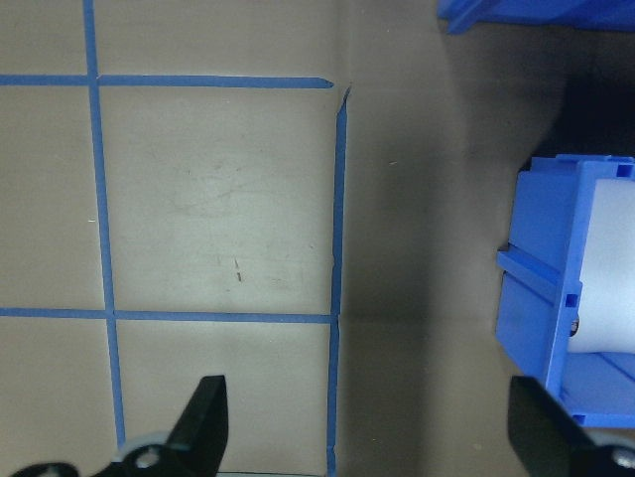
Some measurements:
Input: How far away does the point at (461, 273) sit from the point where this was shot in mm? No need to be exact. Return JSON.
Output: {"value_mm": 474}
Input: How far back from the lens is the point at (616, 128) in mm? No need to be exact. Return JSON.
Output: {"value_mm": 441}
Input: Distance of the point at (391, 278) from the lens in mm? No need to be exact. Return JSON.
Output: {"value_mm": 477}
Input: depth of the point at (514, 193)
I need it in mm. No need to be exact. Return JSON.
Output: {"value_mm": 456}
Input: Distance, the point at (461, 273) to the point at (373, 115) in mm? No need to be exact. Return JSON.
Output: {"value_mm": 184}
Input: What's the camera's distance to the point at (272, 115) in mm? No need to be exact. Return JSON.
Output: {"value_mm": 447}
